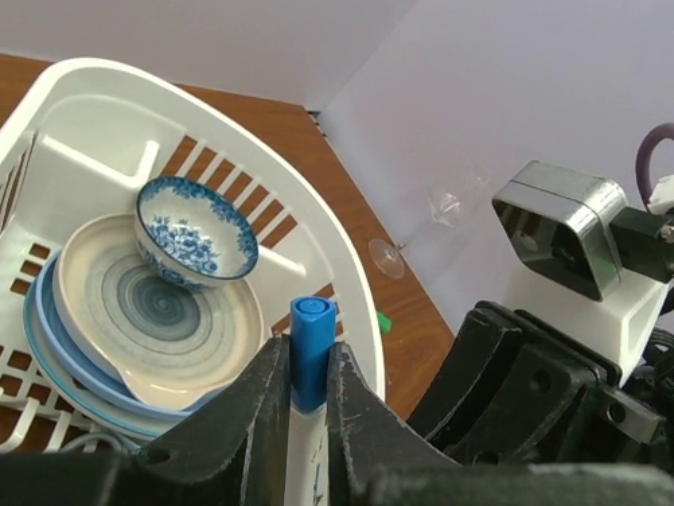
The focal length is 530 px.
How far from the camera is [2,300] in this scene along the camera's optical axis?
428 mm

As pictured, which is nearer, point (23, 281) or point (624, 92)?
point (23, 281)

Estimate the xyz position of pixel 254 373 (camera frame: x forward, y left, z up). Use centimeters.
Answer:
(11.2, 1.8, -2.6)

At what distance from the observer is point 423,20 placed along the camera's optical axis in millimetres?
945

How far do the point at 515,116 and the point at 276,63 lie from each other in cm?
40.8

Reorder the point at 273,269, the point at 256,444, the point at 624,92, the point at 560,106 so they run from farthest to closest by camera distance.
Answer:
the point at 560,106
the point at 624,92
the point at 273,269
the point at 256,444

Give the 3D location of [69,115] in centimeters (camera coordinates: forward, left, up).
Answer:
(44.0, 22.5, 11.6)

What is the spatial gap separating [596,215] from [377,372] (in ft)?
0.998

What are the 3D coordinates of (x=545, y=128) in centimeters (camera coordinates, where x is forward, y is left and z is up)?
(83.6, -33.2, 19.8)

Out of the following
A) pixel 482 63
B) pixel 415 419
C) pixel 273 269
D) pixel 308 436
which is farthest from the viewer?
pixel 482 63

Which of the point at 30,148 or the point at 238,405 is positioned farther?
the point at 30,148

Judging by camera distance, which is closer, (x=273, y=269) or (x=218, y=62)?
(x=273, y=269)

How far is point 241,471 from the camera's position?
6.8 cm

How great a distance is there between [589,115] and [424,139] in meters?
0.282

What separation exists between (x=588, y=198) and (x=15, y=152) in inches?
13.96

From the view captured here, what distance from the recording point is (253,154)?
0.531 m

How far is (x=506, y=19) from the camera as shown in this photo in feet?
2.810

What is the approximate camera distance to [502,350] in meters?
0.191

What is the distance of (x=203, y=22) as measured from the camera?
731 mm

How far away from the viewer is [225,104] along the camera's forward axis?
0.849 m

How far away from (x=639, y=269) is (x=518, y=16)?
0.798 m

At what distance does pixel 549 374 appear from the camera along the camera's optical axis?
17.2cm

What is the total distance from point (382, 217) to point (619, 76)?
464 mm
